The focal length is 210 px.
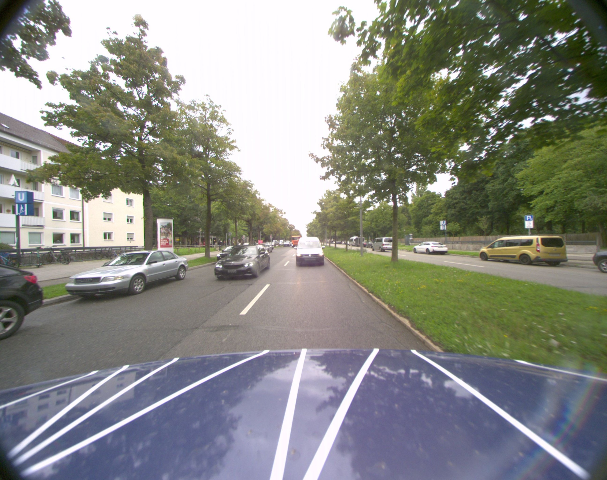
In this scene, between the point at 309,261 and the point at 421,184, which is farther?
the point at 309,261

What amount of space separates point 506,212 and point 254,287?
58293mm

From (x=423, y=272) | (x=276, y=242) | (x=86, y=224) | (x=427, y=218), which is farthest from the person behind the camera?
(x=427, y=218)

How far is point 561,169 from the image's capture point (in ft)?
73.5

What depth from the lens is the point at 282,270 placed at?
12392 millimetres

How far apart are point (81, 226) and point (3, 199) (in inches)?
279

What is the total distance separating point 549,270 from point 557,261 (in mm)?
1671

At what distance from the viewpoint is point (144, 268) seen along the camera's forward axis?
747 centimetres

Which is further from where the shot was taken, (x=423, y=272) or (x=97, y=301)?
(x=423, y=272)

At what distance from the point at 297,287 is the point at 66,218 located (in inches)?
1381

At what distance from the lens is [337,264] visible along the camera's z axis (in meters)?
12.2

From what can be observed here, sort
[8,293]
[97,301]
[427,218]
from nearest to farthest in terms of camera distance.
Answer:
[8,293] < [97,301] < [427,218]

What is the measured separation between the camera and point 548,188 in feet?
78.6

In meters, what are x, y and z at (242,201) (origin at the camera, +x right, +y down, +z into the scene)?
(-5.28, -3.47, 17.94)

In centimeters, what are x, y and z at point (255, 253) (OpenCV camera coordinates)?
(-260, 59, 1119)

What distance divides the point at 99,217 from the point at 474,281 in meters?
42.8

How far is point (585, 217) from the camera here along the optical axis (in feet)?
75.7

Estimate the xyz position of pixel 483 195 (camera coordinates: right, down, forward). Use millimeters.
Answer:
(36790, -9633, 43873)

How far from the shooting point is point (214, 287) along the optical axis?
8238 millimetres

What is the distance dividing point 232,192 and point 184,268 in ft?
26.2

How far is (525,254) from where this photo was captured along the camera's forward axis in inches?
515

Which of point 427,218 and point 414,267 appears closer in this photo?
point 414,267

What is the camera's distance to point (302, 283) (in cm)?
855
